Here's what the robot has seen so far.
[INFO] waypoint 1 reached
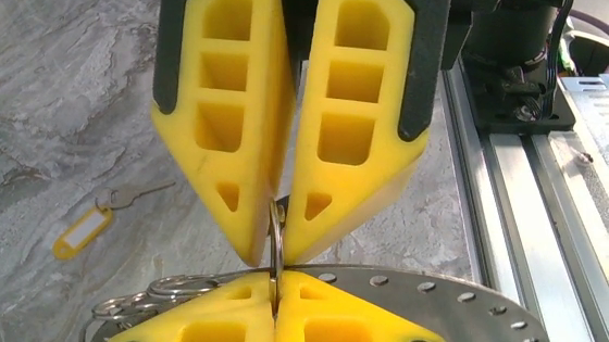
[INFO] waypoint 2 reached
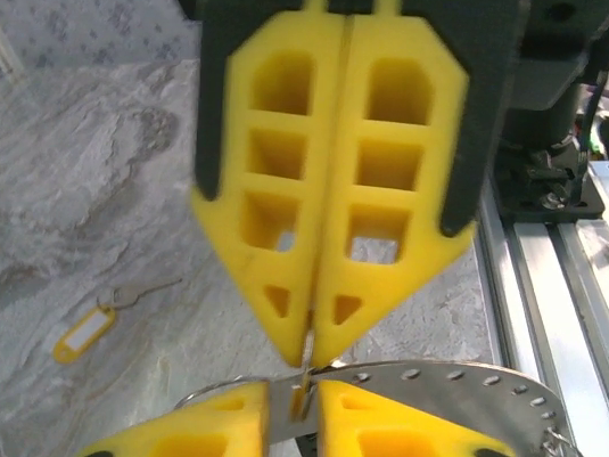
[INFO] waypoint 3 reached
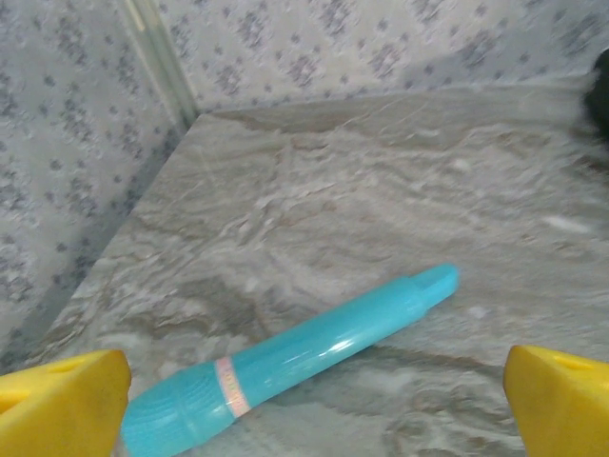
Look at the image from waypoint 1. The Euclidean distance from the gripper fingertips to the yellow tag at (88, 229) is 26 centimetres.
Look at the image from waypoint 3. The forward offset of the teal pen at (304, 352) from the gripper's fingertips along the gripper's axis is 11 centimetres.
